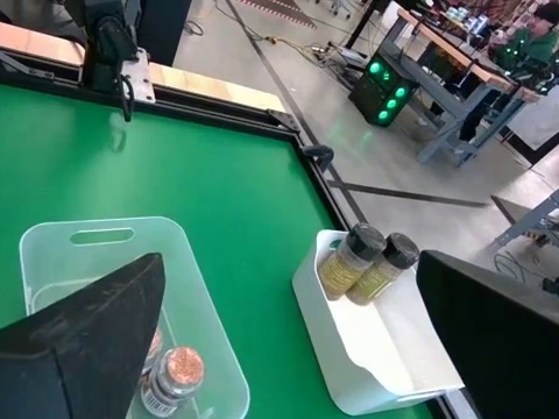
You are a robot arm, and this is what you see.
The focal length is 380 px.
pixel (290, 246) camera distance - 55.1 cm
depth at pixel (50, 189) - 42.7 cm
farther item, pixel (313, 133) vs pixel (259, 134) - pixel (313, 133)
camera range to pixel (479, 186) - 371.4 cm
